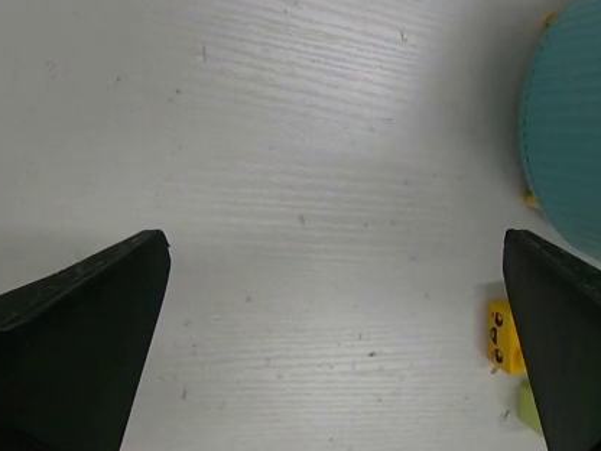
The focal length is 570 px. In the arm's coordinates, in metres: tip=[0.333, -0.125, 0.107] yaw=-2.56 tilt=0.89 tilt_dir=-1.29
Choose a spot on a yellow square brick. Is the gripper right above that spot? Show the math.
Yellow square brick: at (504, 353)
Where the gripper would land: (262, 209)
Error right in the picture ~ 0.116 m
Error up in the picture ~ -0.074 m
Picture right, in the arm's axes = (cos(yaw), sin(yaw)) = (cos(-2.56), sin(-2.56)) = (-0.836, -0.549)
Picture up, in the arm's axes = (-sin(yaw), cos(yaw)) = (0.549, -0.836)
Move = error right * picture right + error up * picture up = 0.116 * (-0.836, -0.549) + (-0.074) * (0.549, -0.836) = (-0.138, -0.002) m
Target = tip + move = (0.333, -0.125) + (-0.138, -0.002) = (0.195, -0.127) m
Distance to move = sqrt((-0.138)**2 + (-0.002)**2) = 0.138 m
Lined up (within 0.02 m)? 0.138 >= 0.02, so no
